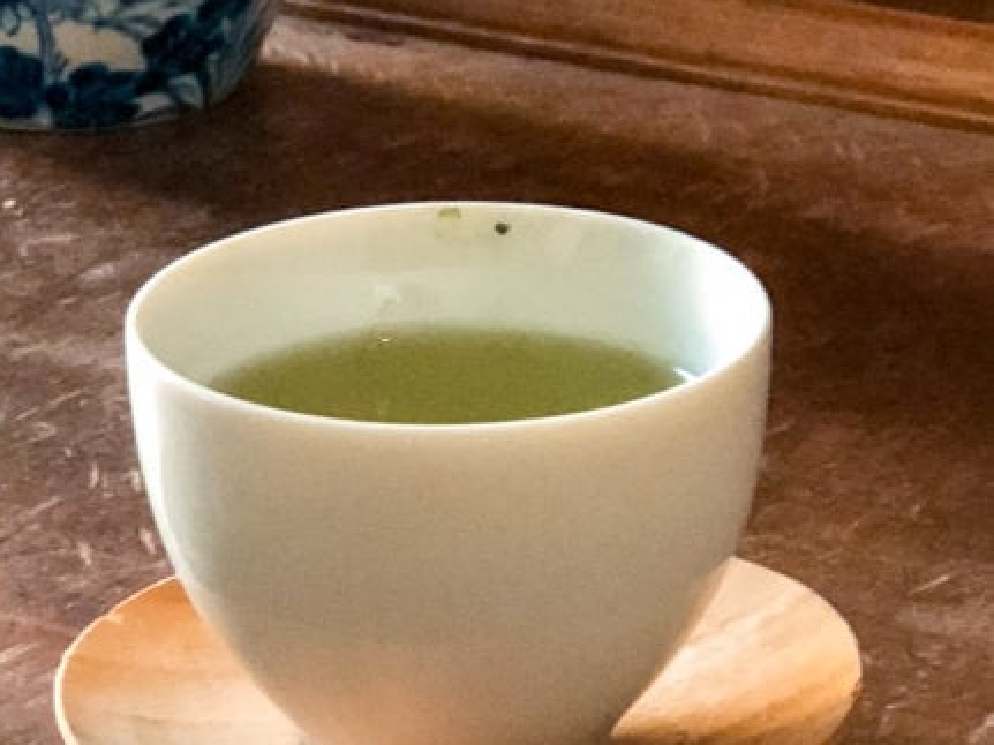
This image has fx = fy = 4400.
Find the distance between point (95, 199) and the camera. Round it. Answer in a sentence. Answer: The depth at point (95, 199) is 0.96m.
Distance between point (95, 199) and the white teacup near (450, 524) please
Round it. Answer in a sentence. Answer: The direct distance between point (95, 199) and the white teacup near (450, 524) works out to 0.37m.
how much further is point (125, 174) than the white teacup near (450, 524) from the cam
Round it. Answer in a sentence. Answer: The difference in camera distance, point (125, 174) minus the white teacup near (450, 524), is 0.38m.
